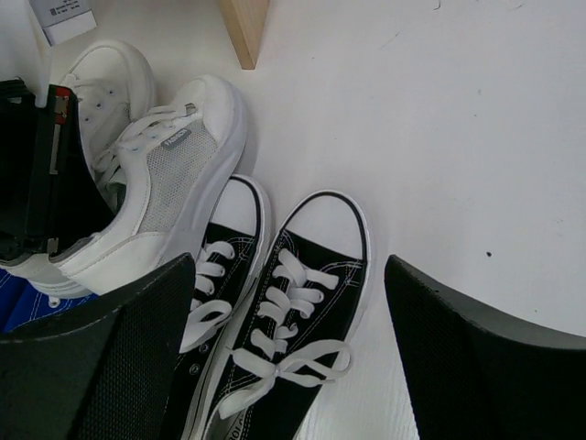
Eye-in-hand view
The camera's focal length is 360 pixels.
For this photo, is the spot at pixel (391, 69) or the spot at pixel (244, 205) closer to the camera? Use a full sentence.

Of the two, the spot at pixel (391, 69) and the spot at pixel (244, 205), the one nearest the camera is the spot at pixel (244, 205).

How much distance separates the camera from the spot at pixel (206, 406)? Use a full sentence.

The distance between the lens and the spot at pixel (206, 406) is 25.8 cm.

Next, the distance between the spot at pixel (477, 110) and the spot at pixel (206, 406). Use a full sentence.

The segment joining the spot at pixel (477, 110) and the spot at pixel (206, 406) has a length of 35.8 cm.

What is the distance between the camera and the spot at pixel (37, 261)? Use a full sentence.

The picture puts the spot at pixel (37, 261) at a depth of 23.7 cm.

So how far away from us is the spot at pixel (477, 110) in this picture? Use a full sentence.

Judging by eye, the spot at pixel (477, 110) is 35.3 cm from the camera.

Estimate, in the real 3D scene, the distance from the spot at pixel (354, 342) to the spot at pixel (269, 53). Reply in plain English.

Straight-line distance, the spot at pixel (354, 342) to the spot at pixel (269, 53): 32.3 cm.

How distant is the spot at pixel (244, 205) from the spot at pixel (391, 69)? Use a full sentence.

Taking depth into account, the spot at pixel (391, 69) and the spot at pixel (244, 205) are 22.1 cm apart.

